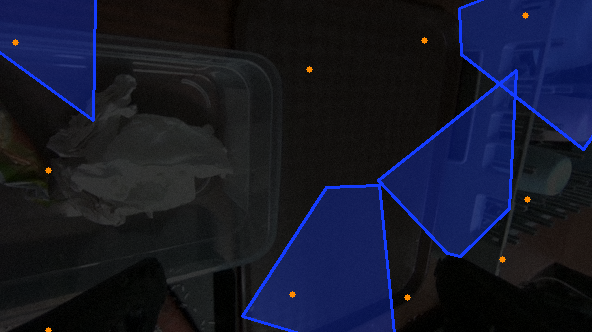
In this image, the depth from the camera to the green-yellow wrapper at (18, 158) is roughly 17 centimeters.
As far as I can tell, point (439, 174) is 43 centimeters from the camera.
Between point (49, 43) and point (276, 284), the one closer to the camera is point (49, 43).
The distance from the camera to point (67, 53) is 20 centimeters.
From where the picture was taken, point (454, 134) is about 42 centimeters away.
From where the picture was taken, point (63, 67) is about 20 centimeters away.
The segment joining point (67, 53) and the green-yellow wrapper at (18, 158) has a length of 8 centimeters.
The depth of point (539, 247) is 73 centimeters.
